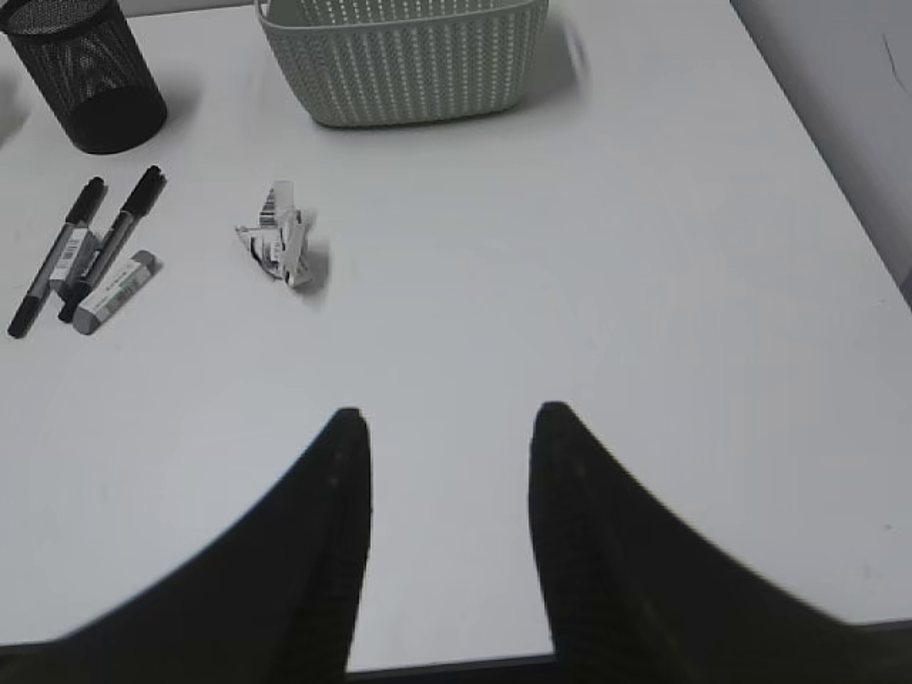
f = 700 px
The axial distance from the jaws to the waste paper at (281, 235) is 308 millimeters.
Centering the tool tip on the waste paper calls for a sideways translation of 97 millimeters left.
